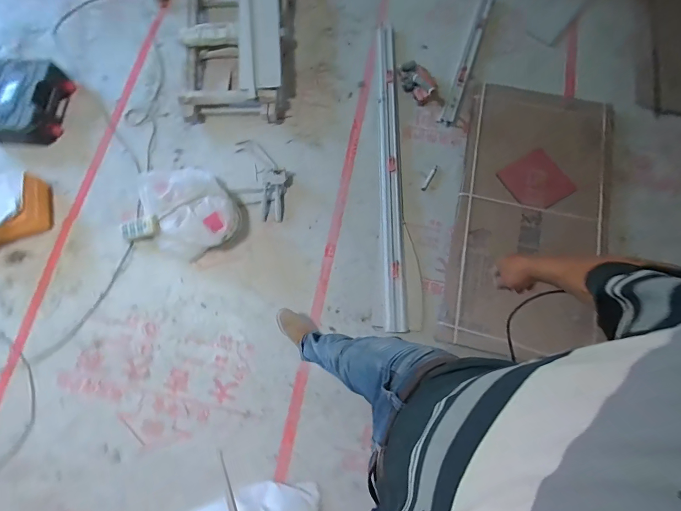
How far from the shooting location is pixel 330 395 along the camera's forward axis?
1228 mm

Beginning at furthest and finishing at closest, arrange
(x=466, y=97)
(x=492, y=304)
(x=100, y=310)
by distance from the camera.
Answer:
(x=466, y=97)
(x=100, y=310)
(x=492, y=304)

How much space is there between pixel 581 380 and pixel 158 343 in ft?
4.70

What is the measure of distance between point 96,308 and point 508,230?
5.570 ft

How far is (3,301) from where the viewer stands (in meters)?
1.37

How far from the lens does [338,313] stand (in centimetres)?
127.8

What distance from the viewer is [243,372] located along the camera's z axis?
1268mm

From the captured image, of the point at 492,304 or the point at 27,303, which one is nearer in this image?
the point at 492,304

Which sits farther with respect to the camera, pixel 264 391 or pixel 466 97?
pixel 466 97

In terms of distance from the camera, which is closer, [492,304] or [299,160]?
[492,304]

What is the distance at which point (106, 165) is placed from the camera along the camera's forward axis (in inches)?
58.34

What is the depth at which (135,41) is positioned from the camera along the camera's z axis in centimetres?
172.3

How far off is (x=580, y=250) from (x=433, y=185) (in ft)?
1.90

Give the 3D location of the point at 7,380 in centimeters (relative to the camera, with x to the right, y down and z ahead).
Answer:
(-133.3, 50.3, 130.3)

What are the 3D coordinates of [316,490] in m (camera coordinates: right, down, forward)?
(-0.083, 0.815, 1.125)

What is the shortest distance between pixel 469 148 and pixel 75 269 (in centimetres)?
176.3

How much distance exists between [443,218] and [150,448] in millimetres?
1428

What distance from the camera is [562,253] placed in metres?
1.21

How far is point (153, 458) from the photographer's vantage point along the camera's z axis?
3.926 feet

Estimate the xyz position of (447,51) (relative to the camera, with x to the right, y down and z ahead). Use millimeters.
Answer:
(531, -1012, 1611)

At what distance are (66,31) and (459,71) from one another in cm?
194.2

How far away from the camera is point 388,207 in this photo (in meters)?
1.36

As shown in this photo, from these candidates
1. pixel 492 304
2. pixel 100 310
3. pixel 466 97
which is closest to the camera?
pixel 492 304
